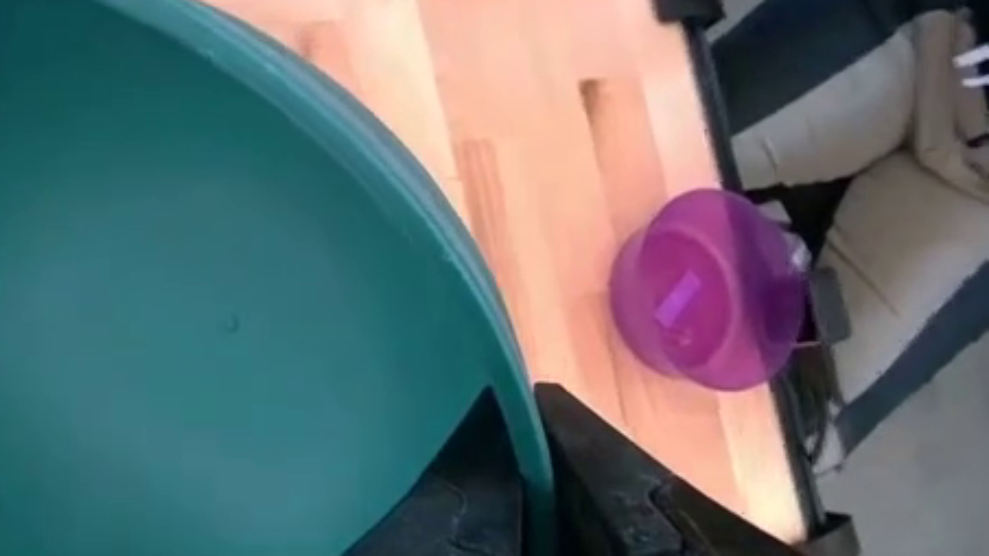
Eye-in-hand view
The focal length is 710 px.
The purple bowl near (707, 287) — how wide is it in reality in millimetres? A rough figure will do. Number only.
114
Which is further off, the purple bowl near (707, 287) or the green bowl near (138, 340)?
purple bowl
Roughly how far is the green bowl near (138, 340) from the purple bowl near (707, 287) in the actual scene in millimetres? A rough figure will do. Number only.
386
